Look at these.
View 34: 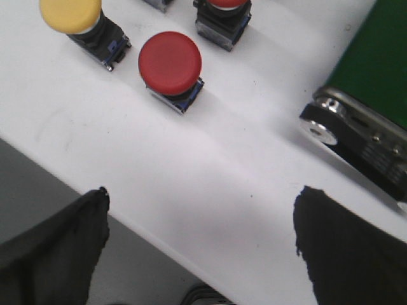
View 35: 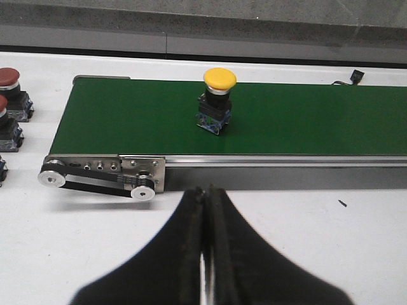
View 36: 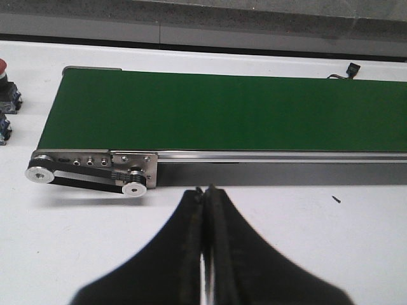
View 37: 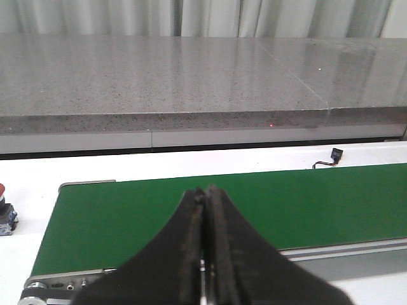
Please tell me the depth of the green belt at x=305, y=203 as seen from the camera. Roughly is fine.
Approx. 441 millimetres.
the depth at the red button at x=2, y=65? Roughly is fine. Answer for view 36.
Approx. 414 millimetres.
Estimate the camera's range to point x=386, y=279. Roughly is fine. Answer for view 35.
Approx. 351 millimetres.
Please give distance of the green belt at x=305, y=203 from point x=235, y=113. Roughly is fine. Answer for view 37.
Approx. 251 millimetres.
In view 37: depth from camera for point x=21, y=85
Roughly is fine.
Approx. 682 millimetres.
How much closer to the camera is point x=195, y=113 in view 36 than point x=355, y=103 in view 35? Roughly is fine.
65 millimetres.
